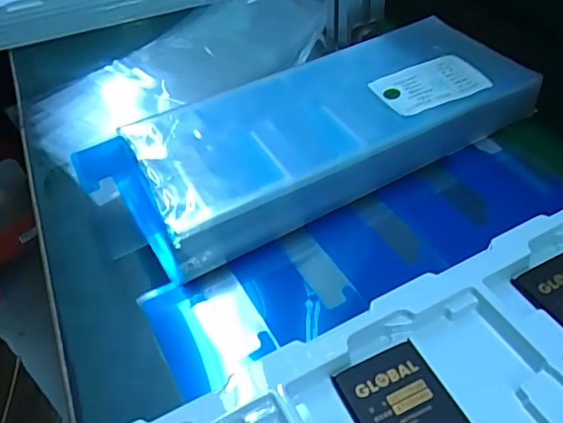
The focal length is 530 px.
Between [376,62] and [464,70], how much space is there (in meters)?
0.07

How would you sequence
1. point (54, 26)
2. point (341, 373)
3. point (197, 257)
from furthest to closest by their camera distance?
1. point (54, 26)
2. point (197, 257)
3. point (341, 373)

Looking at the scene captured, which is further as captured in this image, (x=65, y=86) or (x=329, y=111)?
(x=65, y=86)

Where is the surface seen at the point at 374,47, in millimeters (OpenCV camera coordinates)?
(77, -137, 439)

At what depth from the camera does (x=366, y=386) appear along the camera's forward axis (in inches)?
8.50

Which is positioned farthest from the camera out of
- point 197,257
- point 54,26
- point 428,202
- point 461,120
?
point 54,26

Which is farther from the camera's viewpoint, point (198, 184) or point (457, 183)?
point (457, 183)

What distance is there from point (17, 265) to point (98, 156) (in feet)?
3.17

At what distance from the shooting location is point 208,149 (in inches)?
14.33

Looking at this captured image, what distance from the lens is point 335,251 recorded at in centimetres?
39.5

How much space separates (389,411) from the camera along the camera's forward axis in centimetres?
20.8

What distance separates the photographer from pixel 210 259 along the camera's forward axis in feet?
1.09

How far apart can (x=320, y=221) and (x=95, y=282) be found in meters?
0.15

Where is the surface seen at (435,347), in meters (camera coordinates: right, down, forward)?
(0.068, 0.060, 0.233)

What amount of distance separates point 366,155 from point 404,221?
0.285ft

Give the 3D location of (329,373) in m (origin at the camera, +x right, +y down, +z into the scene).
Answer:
(0.020, 0.068, 0.222)

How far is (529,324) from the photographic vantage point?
8.99 inches

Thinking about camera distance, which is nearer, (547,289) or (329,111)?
(547,289)

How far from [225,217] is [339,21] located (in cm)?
26.9

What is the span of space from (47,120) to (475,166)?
1.233 ft

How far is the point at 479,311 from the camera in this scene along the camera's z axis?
0.786 ft

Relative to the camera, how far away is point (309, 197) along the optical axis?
0.35 meters

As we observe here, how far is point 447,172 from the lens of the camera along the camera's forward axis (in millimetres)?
410
